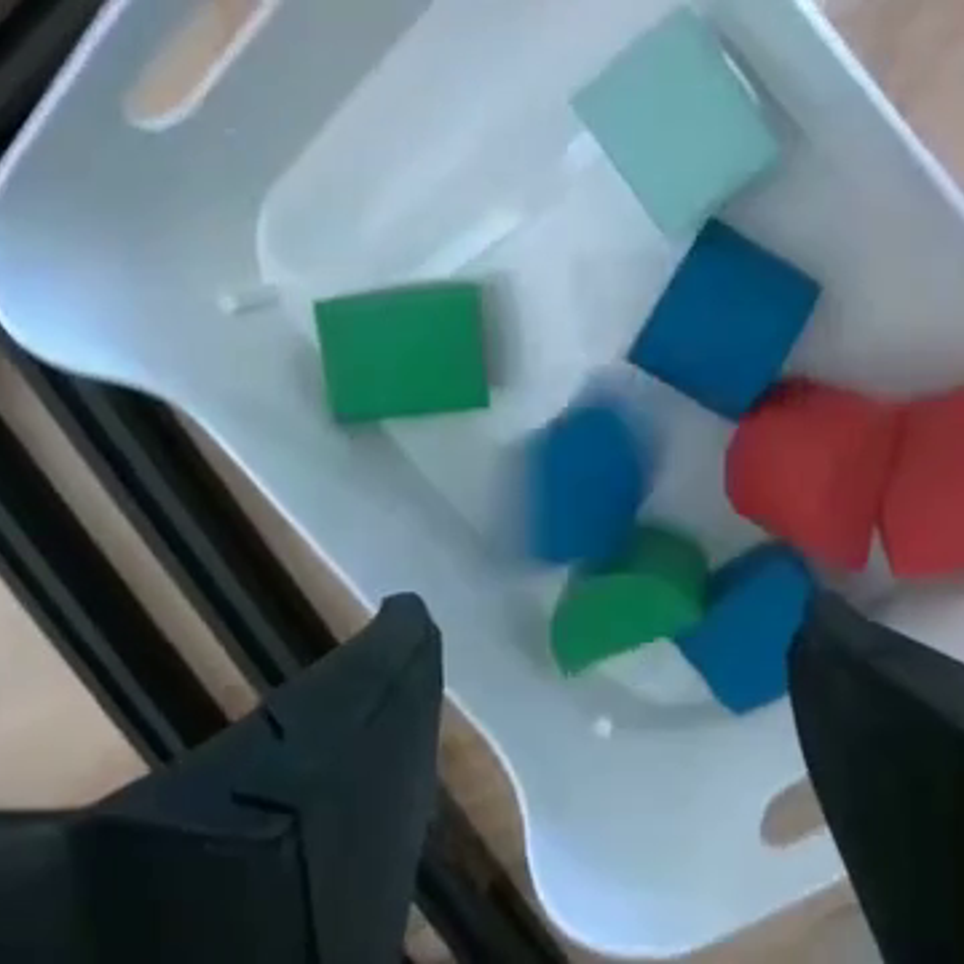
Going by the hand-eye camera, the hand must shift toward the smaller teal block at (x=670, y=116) up.
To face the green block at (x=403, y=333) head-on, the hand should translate 4 cm left and 2 cm up.
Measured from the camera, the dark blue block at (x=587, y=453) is 21 cm away.
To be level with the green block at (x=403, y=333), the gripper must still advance 12 cm.
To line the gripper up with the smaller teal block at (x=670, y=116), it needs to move 2 cm right.
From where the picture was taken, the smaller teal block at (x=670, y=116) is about 19 cm away.
